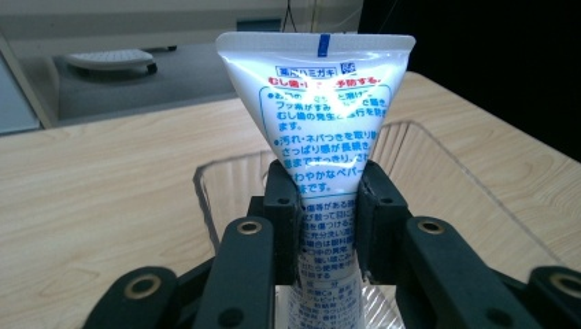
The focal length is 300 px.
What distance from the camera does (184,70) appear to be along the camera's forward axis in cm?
177.8

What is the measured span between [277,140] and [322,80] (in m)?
0.024

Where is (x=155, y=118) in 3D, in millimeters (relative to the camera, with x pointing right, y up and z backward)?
(-150, 51, -328)

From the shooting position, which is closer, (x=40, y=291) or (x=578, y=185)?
(x=40, y=291)

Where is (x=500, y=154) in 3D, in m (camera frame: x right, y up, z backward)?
(0.242, 0.012, -0.340)

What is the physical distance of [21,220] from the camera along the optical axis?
0.710ft

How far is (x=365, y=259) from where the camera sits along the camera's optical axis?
0.275 ft

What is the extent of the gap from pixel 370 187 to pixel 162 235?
18.3cm

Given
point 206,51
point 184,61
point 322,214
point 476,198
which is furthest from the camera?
point 206,51

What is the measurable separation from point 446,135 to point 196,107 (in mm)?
301

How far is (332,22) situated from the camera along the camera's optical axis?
4.693 ft

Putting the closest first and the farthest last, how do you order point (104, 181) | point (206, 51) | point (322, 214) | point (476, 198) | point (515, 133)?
point (322, 214)
point (104, 181)
point (476, 198)
point (515, 133)
point (206, 51)

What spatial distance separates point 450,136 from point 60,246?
0.394 metres

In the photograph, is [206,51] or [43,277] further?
[206,51]

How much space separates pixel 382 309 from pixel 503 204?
176mm

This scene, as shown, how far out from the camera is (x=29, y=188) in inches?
9.42

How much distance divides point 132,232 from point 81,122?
4.495ft

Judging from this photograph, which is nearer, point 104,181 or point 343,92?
point 343,92

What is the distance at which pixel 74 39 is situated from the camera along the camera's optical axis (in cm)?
105.6

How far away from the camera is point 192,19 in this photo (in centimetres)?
119.3

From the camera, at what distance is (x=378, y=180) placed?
9.0cm

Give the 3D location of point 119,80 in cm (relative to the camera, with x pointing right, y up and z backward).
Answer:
(-93.6, 46.4, -161.9)

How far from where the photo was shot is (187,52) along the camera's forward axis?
78.00 inches
